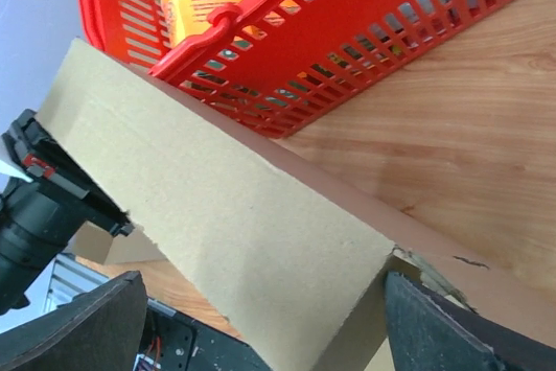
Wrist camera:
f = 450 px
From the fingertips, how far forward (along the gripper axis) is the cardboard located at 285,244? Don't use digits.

two centimetres

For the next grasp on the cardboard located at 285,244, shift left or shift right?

right

